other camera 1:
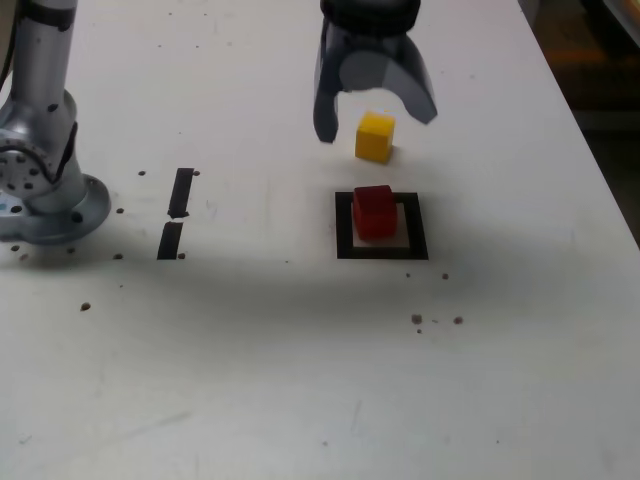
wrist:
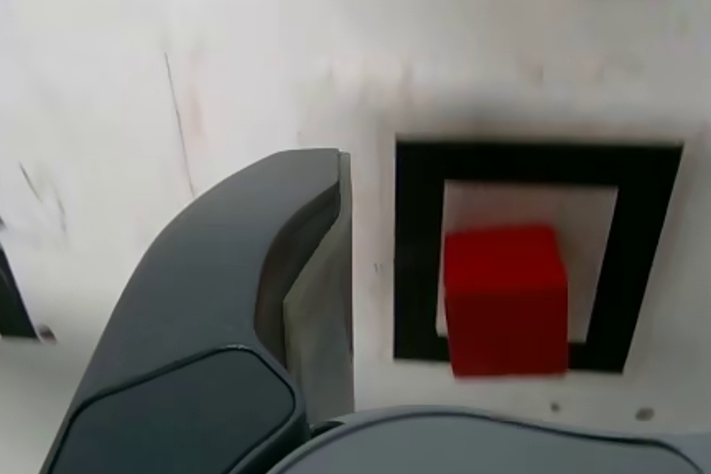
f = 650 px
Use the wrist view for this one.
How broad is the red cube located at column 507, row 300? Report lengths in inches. 1.6 inches
